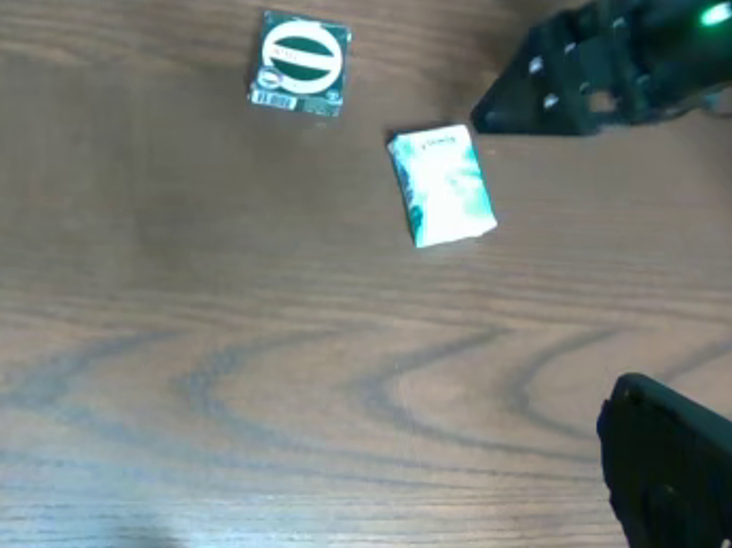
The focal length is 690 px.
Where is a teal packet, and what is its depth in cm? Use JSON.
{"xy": [434, 157], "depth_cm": 47.1}
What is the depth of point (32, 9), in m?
0.49
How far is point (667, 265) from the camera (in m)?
0.49
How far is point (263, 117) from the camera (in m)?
0.49
